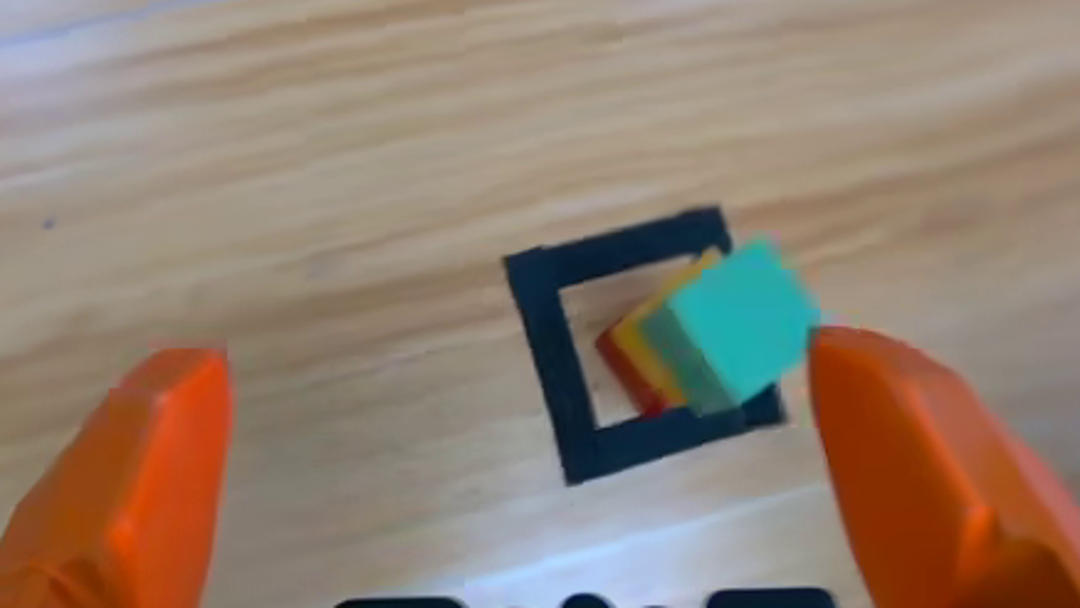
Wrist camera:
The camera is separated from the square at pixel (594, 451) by 41.8 cm.
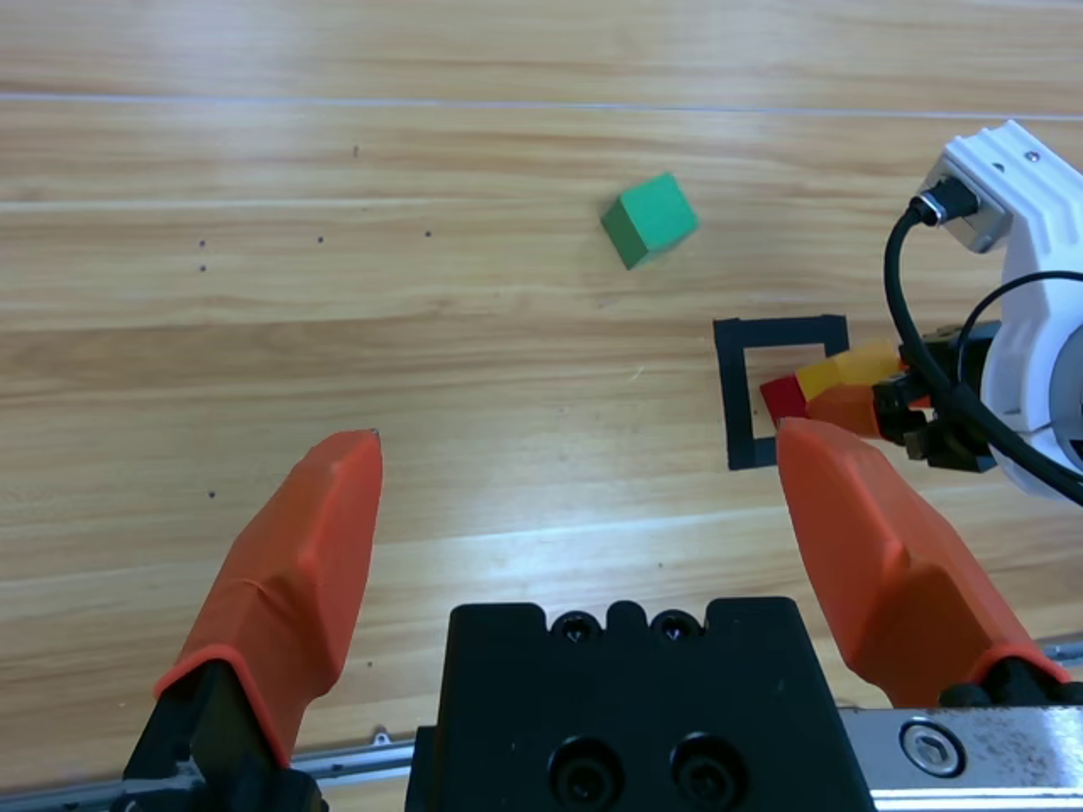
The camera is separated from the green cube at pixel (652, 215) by 41.4 cm.
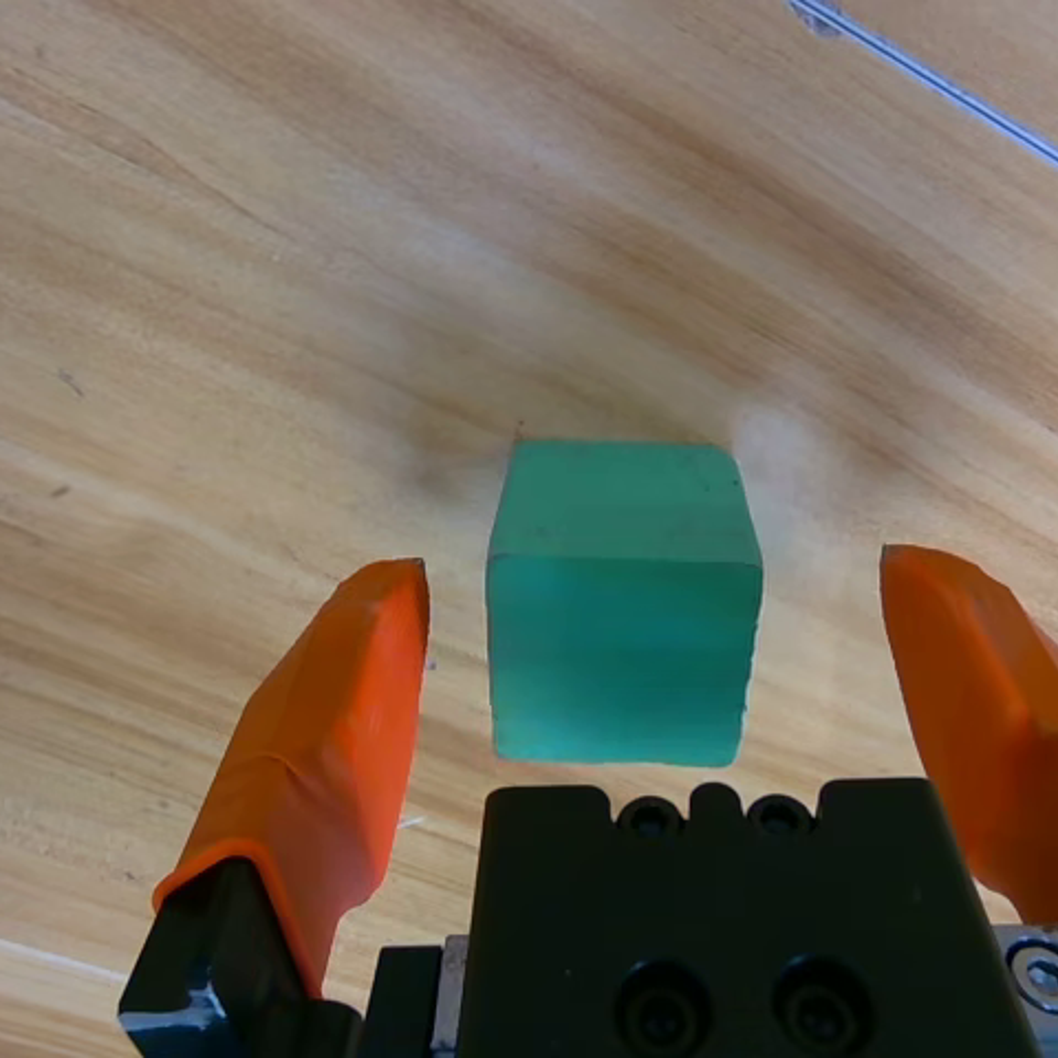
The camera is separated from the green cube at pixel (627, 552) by 12.6 cm.
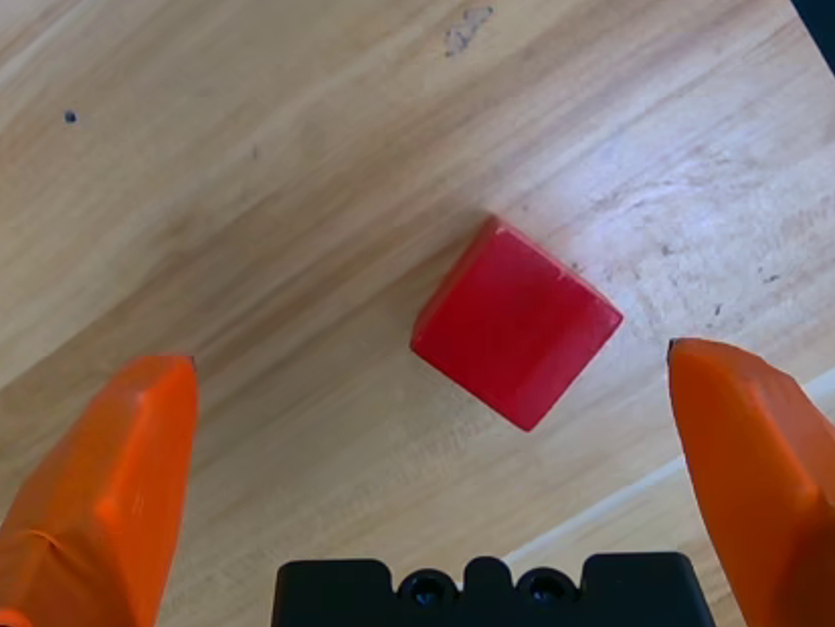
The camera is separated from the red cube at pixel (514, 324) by 20.4 cm.
